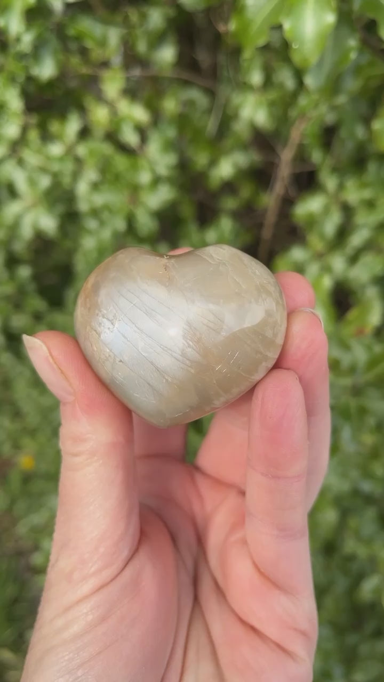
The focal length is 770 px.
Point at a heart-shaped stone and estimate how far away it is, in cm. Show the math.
Location: (181, 328)
Edges: (77, 336), (286, 322)
Apparent size = sqrt((286 - 77)^2 + (336 - 322)^2) = 209 px
Physical size: about 5.5 cm
Distance = focal length * physical size / apparent size = 770 * 5.5 / 209 = 20.3 cm
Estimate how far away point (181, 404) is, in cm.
20.5
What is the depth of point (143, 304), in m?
0.200
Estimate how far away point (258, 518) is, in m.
0.217
